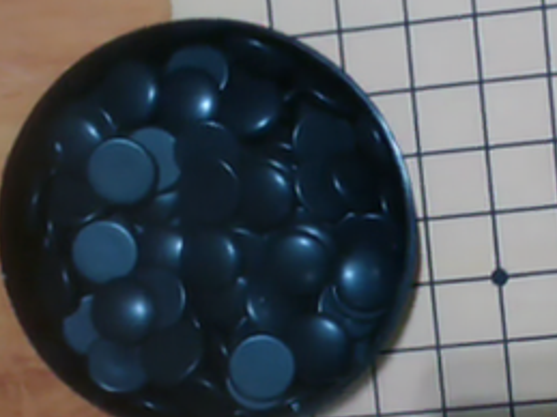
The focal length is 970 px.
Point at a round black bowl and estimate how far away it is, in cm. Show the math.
Location: (209, 231)
Endpoints: (112, 42), (298, 413)
Apparent size = √((298 − 112)² + (413 − 42)²) = 415 px
Physical size ≈ 13.0 cm
Distance from the camera = focal length × physical size / apparent size = 970 × 13.0 / 415 = 30.4 cm
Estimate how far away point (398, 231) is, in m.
0.302
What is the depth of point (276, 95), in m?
0.304
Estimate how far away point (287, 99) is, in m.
0.304
